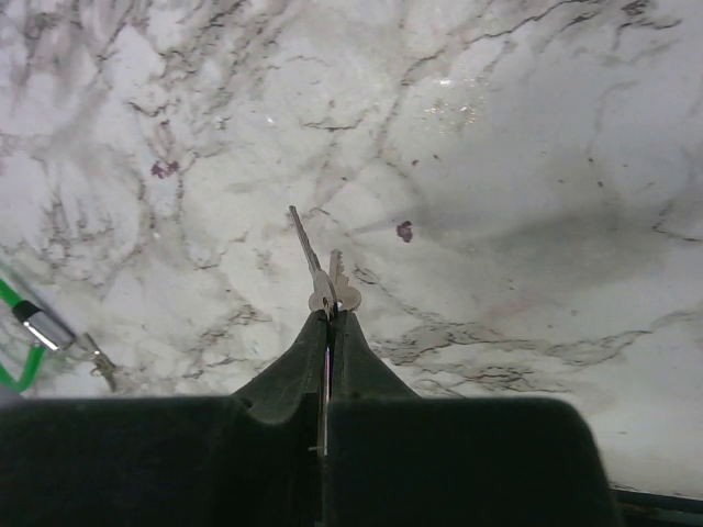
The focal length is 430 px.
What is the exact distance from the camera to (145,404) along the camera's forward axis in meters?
0.034

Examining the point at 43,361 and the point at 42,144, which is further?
the point at 43,361

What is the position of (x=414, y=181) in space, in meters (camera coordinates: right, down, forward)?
(0.024, -0.034, 0.172)

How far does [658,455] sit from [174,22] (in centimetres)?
28.0

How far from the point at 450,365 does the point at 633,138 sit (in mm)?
120

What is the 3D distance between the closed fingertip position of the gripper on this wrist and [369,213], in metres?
0.060

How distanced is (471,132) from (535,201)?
0.110 ft

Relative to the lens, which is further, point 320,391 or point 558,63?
point 558,63

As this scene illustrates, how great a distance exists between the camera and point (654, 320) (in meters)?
0.152

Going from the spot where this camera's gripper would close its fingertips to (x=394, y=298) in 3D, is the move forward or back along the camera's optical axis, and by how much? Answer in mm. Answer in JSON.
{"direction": "forward", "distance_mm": 54}

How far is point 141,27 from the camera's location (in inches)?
8.05

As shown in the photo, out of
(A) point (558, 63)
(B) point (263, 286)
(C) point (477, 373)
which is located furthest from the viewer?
(B) point (263, 286)

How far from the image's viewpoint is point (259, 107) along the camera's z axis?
0.192 meters

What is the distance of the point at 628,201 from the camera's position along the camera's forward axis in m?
0.139

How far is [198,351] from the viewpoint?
31.0 centimetres

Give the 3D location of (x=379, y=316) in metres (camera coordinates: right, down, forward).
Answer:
(0.012, 0.025, 0.213)

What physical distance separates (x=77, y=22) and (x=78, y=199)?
120 millimetres

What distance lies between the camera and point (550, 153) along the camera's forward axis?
0.473 feet

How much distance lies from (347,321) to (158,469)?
0.337 ft

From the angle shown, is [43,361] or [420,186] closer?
[420,186]

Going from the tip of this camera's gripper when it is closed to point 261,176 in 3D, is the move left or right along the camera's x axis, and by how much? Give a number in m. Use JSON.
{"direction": "left", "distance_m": 0.039}

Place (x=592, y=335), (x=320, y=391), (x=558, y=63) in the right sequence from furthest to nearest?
1. (x=592, y=335)
2. (x=558, y=63)
3. (x=320, y=391)

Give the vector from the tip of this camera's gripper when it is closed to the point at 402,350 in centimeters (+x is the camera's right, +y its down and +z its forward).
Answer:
(3.0, 2.3, 6.6)

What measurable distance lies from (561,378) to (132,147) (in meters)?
0.253

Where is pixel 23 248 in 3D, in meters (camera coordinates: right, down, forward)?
(-0.293, -0.016, 0.376)

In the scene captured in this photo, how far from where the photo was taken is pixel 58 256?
13.79 inches

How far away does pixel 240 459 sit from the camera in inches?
1.62
